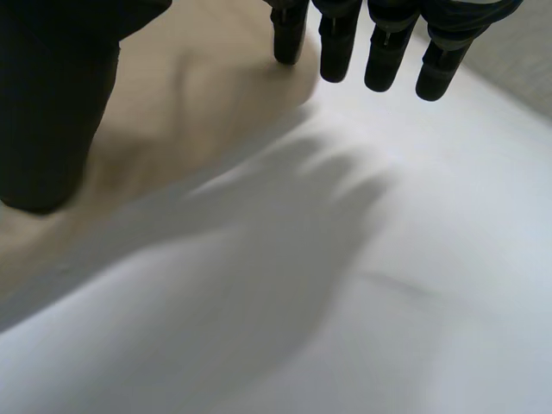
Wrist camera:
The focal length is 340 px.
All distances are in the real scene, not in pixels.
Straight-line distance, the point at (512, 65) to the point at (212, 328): 596 millimeters.
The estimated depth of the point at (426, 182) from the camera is 252 millimeters.
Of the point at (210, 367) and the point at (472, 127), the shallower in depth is the point at (210, 367).
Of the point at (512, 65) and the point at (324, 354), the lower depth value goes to the point at (324, 354).
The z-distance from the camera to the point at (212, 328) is 124 millimeters.
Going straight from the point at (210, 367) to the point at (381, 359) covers 70 millimeters.
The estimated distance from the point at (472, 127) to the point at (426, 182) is 190 millimeters.
